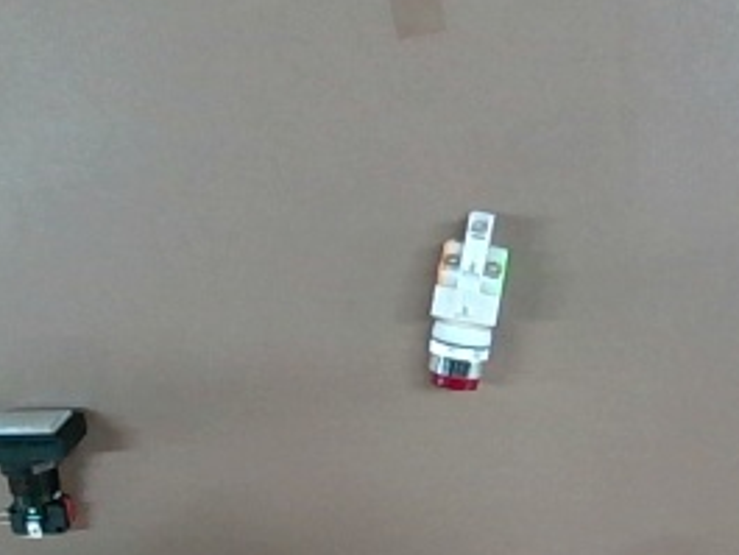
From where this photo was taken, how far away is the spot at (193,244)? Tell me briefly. Looks like 0.535 meters.
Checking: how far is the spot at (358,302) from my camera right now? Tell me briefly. Approximately 0.527 meters.
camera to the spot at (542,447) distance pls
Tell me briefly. It's 0.522 meters away.
